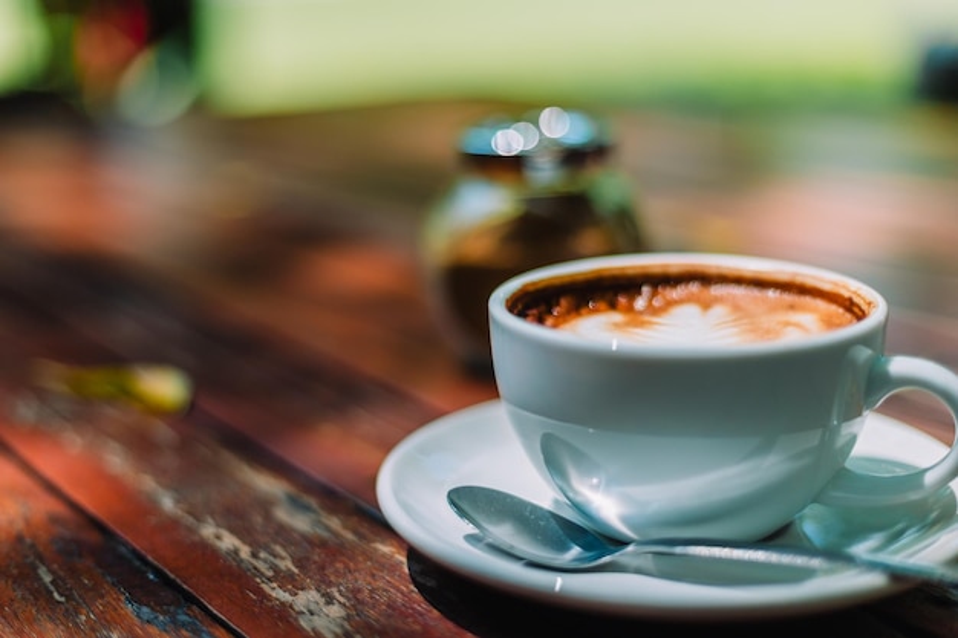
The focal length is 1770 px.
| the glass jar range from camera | 22.8 in. |
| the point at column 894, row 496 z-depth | 17.4 in. |
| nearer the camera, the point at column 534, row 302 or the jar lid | The point at column 534, row 302. |
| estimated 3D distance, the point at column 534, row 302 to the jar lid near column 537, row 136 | 4.9 in. |
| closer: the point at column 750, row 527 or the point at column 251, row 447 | The point at column 750, row 527. |
